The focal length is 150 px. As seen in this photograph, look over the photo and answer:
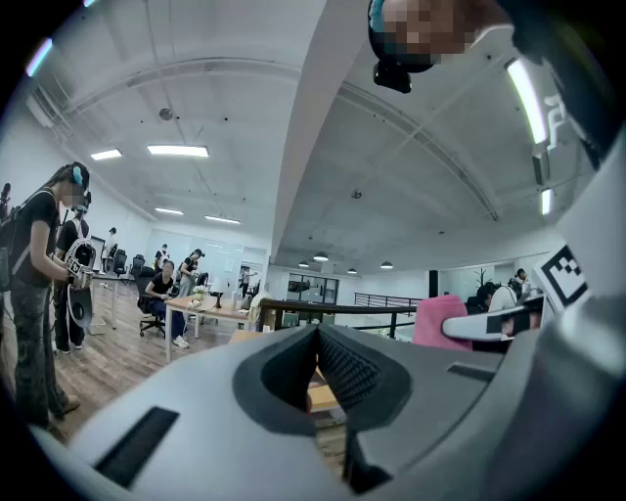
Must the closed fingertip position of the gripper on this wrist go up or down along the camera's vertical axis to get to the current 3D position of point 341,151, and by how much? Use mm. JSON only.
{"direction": "up", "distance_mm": 1783}

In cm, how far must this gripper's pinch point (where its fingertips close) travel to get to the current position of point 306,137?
115.1

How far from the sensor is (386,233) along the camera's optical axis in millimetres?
4732

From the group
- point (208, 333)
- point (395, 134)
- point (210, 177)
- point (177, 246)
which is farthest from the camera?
point (177, 246)

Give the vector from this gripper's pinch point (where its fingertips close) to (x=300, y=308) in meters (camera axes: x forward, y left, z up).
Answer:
(1.188, 0.114, -0.482)

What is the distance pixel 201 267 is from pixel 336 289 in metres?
5.439

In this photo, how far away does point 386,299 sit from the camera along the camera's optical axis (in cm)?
589.1

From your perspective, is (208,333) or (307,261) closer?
(208,333)

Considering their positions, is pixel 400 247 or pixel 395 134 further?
pixel 400 247

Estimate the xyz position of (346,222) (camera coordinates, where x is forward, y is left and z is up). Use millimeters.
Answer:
(4489, -1077, 877)

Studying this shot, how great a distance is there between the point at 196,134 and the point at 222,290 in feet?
10.097

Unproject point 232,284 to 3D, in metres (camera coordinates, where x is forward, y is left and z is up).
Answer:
(4.891, 2.896, -1.223)

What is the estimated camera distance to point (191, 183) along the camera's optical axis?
3421mm

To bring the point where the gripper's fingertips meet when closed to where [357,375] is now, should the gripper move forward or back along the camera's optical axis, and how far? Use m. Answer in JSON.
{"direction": "back", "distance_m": 0.046}

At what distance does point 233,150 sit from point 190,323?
3.741 m

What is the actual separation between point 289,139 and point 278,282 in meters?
5.494

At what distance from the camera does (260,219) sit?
525.4cm

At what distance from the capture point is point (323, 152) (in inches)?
91.44

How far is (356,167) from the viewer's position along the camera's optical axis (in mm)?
2559

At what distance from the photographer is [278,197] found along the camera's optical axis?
1671mm

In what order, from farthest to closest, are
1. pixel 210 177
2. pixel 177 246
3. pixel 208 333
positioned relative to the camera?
pixel 177 246 → pixel 210 177 → pixel 208 333

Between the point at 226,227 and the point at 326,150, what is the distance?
463.3 centimetres

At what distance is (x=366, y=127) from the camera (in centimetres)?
174.0

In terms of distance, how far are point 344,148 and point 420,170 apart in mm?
1527

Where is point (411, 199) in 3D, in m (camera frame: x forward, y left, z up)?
(3.050, -2.380, 1.241)

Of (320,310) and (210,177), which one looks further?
(210,177)

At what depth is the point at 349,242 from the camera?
562.9cm
